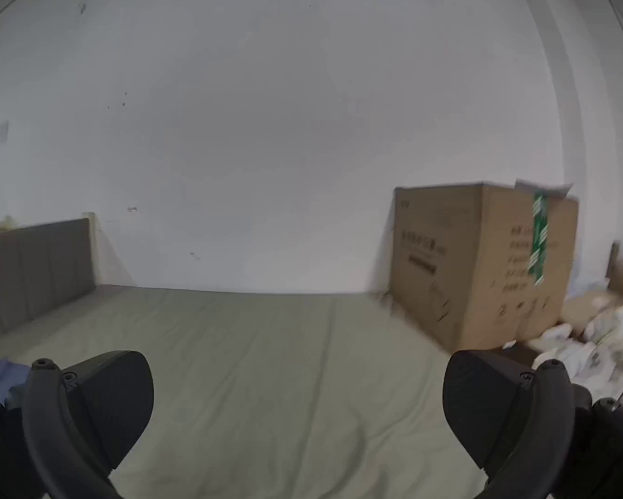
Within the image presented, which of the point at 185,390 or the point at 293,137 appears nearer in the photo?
the point at 185,390

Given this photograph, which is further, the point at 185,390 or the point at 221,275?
the point at 221,275

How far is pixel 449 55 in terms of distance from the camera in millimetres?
1021

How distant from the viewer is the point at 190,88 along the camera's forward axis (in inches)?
38.39

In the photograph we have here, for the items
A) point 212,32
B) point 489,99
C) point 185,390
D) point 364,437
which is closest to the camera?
point 364,437

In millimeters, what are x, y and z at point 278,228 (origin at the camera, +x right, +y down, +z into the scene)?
(-147, -93, 1147)

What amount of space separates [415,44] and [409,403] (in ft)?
4.96

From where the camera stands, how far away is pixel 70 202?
3.242 feet

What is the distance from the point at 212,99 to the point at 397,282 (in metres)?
1.19

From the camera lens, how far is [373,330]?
0.86 meters

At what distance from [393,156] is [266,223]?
2.181 feet

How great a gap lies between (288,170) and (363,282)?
24.68 inches

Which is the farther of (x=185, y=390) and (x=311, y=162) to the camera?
(x=311, y=162)

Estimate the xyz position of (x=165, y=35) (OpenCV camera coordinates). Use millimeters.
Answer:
(-738, -1083, 885)

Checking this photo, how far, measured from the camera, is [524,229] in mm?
603

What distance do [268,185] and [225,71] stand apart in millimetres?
592

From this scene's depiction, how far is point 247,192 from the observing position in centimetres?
110.4

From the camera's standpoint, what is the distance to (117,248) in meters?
1.08

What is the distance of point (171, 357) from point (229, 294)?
0.52 meters

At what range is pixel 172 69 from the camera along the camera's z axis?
0.94 metres

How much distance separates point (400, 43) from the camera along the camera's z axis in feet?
3.28

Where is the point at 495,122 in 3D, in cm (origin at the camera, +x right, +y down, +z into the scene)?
(103.7, -67.7, 111.0)

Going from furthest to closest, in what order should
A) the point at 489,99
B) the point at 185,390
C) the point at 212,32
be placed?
the point at 489,99 → the point at 212,32 → the point at 185,390
